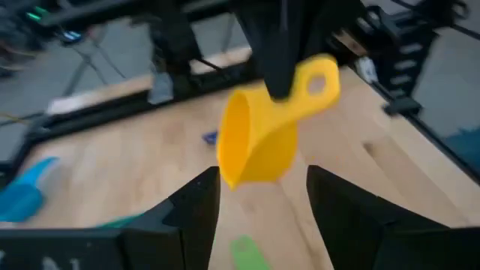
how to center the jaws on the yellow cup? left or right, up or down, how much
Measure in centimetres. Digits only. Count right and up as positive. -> (-0.1, 0.7)
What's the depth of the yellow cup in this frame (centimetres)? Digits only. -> 15.1
